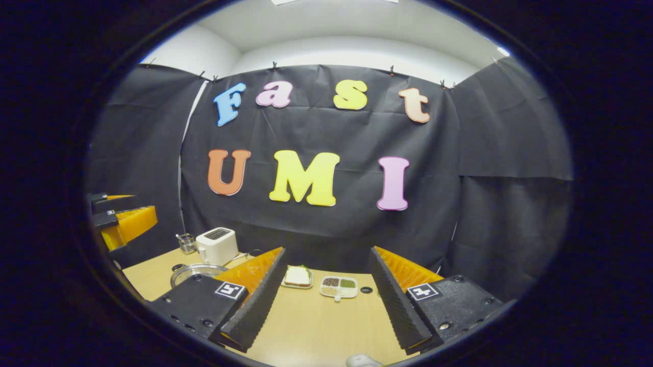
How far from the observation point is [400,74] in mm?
793

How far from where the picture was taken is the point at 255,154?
32.24 inches

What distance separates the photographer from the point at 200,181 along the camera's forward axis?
81.6 centimetres

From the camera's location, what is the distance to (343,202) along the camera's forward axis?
0.841 m

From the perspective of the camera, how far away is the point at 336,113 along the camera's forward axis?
846 millimetres

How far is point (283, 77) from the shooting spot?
0.842 meters

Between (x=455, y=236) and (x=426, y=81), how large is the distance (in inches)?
46.60

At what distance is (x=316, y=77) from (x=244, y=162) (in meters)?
0.769

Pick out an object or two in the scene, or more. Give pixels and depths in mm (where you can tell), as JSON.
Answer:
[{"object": "sandwich plate", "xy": [297, 277], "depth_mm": 608}, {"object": "wooden table", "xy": [316, 321]}, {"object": "wire utensil holder", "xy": [186, 243]}, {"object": "pot", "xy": [196, 268]}, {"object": "white toaster", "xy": [217, 245], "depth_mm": 571}, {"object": "compartment tray", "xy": [338, 286], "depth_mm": 586}]

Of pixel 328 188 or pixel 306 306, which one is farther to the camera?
pixel 328 188

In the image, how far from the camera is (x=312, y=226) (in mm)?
846

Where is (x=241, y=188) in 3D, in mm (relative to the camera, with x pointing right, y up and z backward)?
(-475, -3, -810)

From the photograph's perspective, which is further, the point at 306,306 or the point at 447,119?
the point at 447,119

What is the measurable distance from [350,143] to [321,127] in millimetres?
189

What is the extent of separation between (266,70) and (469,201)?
1602mm

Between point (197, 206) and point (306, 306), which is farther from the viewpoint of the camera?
point (197, 206)

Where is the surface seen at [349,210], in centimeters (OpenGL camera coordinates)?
(11.0, -13.2, -83.7)

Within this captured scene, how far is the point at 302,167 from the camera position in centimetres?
86.3
